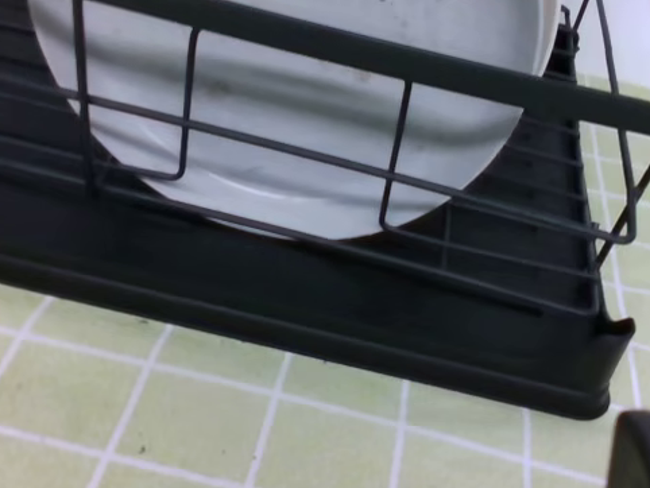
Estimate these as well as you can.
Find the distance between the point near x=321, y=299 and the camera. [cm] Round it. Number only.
33
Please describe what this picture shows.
A white plate rests in a black wire dish rack with a dark tray beneath it, standing on a pale green tiled surface.
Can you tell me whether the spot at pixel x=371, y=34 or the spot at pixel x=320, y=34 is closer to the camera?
spot at pixel x=320, y=34
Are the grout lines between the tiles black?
No, they are white.
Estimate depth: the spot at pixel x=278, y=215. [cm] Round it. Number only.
35
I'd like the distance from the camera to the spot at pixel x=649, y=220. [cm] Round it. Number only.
43
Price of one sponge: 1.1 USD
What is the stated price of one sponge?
The stated price of one sponge is 1.1 USD.
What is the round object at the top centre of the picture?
A white plate.
